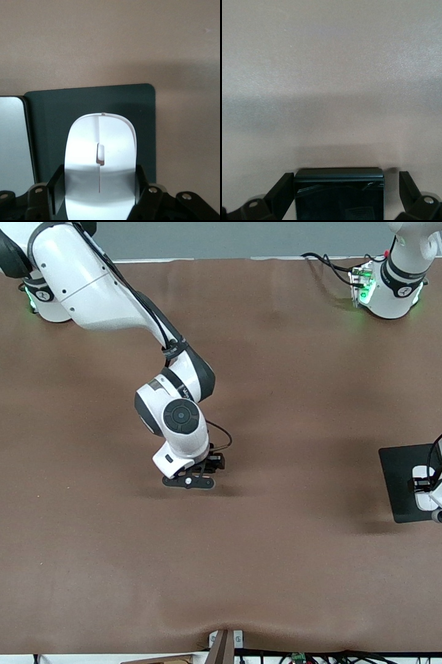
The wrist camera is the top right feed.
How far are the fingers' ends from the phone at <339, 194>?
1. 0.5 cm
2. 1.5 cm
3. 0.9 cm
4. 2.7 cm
4
